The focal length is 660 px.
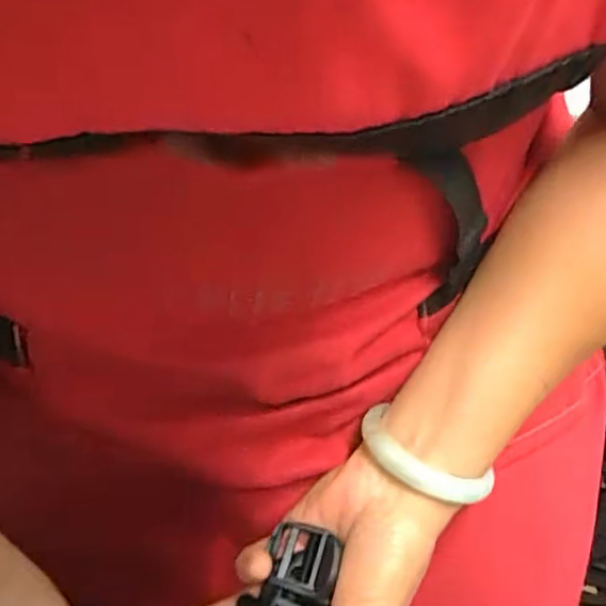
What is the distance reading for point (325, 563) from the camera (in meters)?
0.305

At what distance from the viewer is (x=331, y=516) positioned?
31.3cm

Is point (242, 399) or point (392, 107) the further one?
point (242, 399)

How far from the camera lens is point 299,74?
0.175 m

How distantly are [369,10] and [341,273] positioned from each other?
0.421 ft

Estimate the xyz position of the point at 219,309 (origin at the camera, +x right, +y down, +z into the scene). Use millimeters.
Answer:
(-33, 4, 277)

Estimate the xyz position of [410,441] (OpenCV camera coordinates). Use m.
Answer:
(0.052, 0.067, 0.308)

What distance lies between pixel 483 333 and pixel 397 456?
71mm

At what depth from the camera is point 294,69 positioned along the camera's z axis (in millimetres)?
175

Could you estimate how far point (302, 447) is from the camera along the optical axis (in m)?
0.335

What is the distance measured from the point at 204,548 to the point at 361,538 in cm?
13.8

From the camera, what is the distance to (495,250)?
320mm

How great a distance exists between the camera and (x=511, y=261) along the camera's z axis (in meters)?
0.311

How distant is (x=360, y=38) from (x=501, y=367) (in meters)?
0.178

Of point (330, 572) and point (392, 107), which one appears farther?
point (330, 572)

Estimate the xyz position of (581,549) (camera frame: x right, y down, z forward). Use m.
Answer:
(0.164, 0.145, 0.364)

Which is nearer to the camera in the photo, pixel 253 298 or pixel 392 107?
pixel 392 107

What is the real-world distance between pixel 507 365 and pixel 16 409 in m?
0.238

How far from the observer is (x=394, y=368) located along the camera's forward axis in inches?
13.09

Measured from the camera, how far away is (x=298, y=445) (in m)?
0.334

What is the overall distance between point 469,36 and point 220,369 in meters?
0.170
